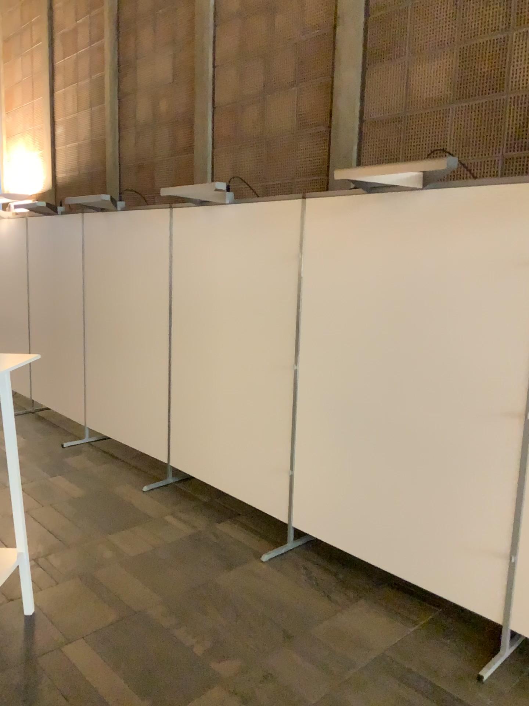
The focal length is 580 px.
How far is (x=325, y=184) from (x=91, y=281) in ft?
7.96

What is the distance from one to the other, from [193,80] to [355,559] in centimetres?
324

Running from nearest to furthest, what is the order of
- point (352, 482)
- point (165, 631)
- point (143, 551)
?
point (165, 631), point (352, 482), point (143, 551)

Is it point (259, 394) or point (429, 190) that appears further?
point (259, 394)

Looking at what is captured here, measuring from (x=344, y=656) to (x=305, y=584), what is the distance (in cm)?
54

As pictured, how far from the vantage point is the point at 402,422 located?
2.70 metres

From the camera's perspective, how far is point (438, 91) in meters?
2.70

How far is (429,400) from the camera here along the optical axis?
2.59m

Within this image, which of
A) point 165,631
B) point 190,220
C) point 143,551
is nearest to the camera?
point 165,631

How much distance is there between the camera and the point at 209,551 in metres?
3.22

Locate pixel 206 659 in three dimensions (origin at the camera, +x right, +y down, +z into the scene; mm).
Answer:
(-230, 1269, 2363)

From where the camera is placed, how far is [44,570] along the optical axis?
9.78 feet

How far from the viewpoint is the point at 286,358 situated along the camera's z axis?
10.5 feet

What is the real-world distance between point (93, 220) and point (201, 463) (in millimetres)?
2198

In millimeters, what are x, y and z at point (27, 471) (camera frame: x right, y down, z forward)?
(-1726, 924, 4273)

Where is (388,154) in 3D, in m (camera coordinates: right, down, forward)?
(0.63, -0.96, 2.94)

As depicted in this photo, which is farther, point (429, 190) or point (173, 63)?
point (173, 63)

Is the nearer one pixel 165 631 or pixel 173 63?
pixel 165 631

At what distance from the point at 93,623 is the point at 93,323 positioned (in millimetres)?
2787

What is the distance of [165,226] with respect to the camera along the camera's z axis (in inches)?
157

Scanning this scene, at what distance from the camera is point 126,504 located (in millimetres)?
3785

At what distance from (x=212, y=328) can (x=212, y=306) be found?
138 mm

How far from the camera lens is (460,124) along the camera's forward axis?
2.64 meters
